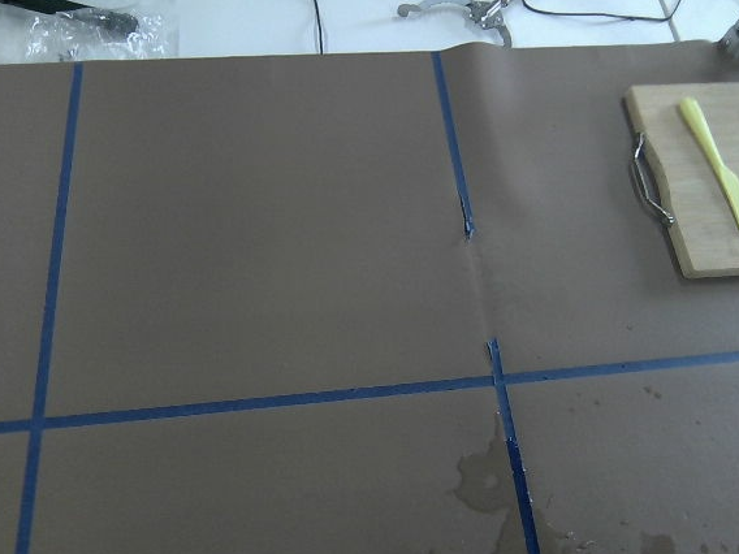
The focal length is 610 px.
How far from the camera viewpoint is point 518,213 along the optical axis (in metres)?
0.632

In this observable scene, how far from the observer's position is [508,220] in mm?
627

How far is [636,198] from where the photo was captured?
0.649 m

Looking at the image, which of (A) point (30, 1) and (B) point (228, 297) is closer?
(B) point (228, 297)

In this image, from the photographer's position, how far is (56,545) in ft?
1.545

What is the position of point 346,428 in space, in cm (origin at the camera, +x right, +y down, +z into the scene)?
(-2.0, 13.2, 52.4)

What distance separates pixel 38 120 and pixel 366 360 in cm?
42.8

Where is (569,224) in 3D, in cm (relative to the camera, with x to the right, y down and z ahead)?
(20.8, -5.5, 63.0)

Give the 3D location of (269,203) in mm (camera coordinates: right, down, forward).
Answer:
(-101, -74, 617)

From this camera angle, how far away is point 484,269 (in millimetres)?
600

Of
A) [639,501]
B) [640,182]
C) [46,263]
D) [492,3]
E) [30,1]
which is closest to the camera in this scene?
[639,501]

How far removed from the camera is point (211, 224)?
1.976 feet

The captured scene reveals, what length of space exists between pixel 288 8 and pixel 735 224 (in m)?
0.647

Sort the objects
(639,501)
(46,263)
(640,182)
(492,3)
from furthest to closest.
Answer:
(492,3)
(640,182)
(46,263)
(639,501)

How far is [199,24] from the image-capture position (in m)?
0.851

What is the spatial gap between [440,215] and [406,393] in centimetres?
19.2

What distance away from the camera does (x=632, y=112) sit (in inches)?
27.05

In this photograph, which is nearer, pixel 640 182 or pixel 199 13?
pixel 640 182

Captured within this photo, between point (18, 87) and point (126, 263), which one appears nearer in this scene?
point (126, 263)

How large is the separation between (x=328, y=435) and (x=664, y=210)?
418 mm

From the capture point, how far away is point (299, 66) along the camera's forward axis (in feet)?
2.281

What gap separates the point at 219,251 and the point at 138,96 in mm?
212

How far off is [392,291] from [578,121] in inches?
12.09
